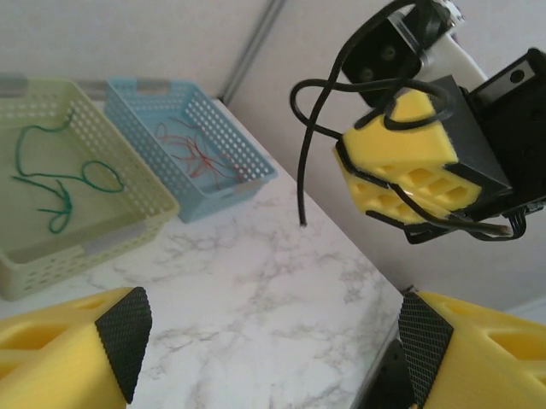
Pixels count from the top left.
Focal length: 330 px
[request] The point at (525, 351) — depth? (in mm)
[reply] ~70 millimeters
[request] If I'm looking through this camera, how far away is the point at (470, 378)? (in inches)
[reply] ~2.6 inches
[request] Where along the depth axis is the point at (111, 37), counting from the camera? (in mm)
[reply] ~604 millimeters
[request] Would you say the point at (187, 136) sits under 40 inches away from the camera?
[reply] yes
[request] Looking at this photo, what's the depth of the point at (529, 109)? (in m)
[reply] ~0.149 meters
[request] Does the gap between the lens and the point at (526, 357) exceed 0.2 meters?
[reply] no
